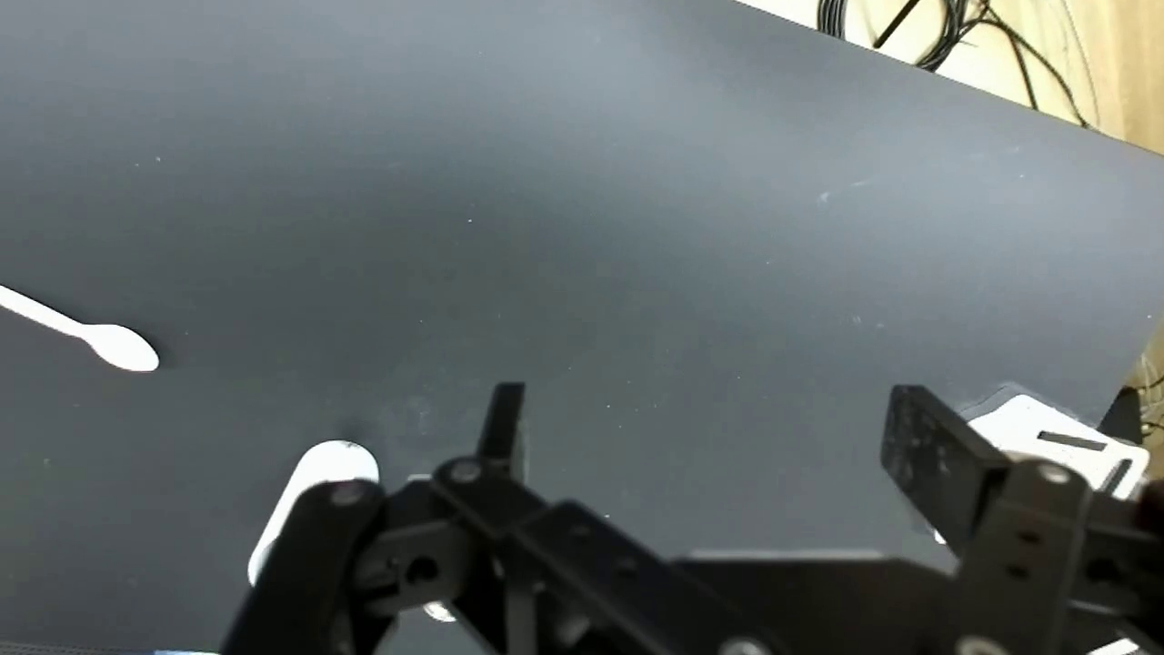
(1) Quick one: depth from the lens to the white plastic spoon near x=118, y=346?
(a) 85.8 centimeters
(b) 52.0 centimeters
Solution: (b)
